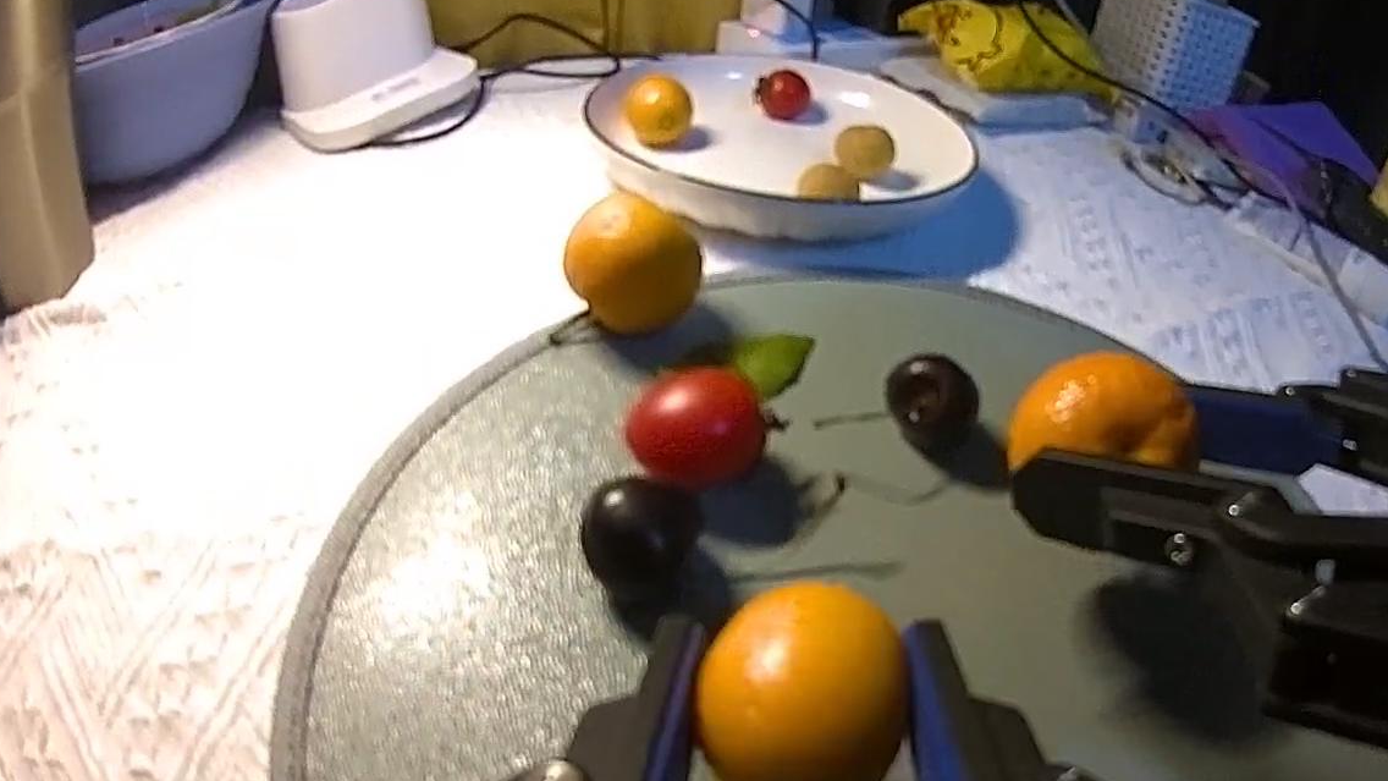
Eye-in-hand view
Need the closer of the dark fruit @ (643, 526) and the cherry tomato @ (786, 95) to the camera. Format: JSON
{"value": "dark fruit"}

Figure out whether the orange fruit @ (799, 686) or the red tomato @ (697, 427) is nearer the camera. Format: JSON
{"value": "orange fruit"}

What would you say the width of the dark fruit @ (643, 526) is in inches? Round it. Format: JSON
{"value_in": 1}

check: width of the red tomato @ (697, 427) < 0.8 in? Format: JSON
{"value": false}

